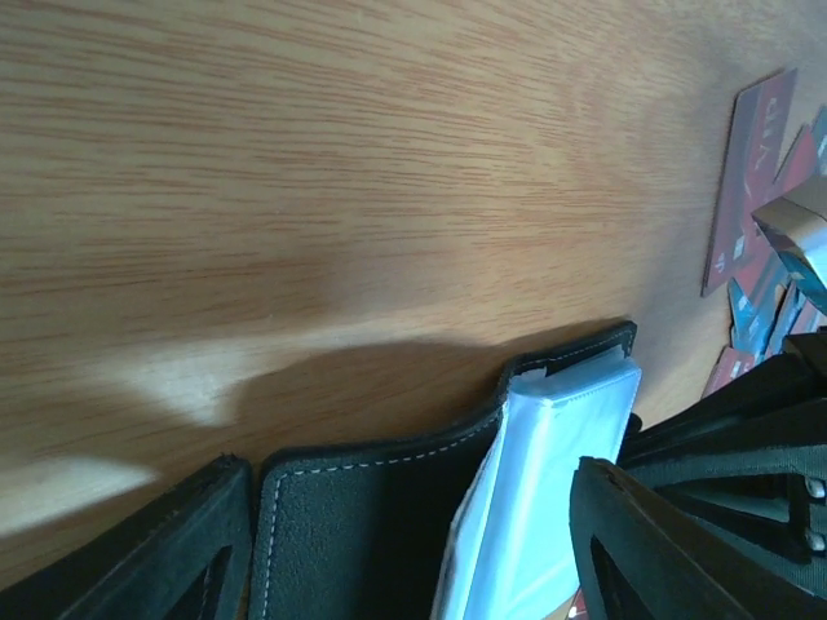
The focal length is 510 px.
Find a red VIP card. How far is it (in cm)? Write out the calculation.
Pixel: (763, 106)
Opposite edges: (723, 283), (768, 79)
Apparent span = √((768 − 723)² + (283 − 79)²) = 209 px
Physical span ≈ 9.1 cm
Depth = focal length × physical span / apparent span = 510 × 9.1 / 209 = 22.2 cm
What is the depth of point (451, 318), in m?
0.124
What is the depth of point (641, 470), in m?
0.180
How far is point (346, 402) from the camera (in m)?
0.110
